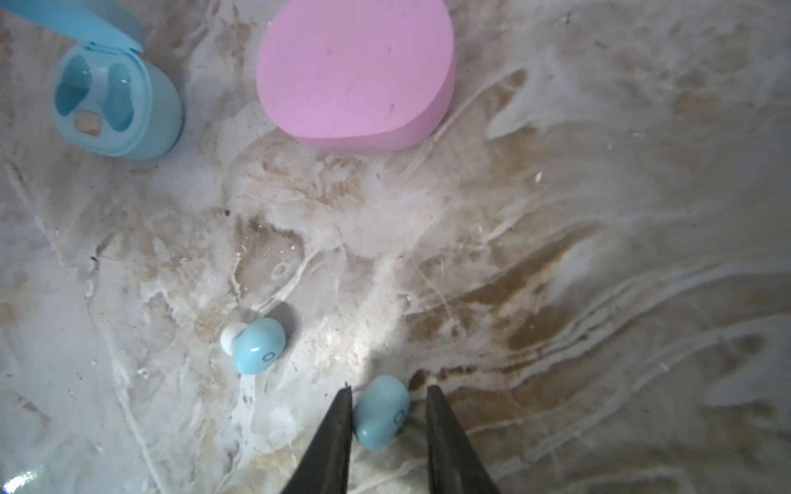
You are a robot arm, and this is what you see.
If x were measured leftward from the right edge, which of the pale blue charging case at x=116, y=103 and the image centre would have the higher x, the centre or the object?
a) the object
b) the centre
a) the object
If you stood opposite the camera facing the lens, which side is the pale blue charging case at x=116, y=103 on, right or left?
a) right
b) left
a) right
